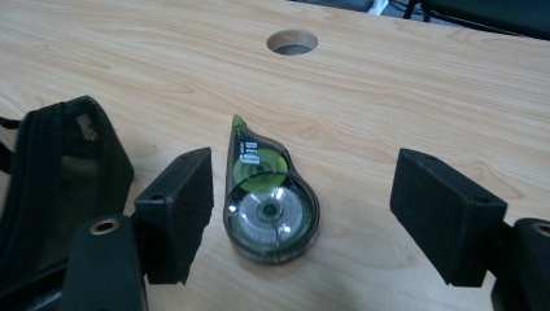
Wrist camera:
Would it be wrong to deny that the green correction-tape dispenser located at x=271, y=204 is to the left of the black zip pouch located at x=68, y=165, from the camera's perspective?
No
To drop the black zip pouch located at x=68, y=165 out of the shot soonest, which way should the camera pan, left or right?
Right
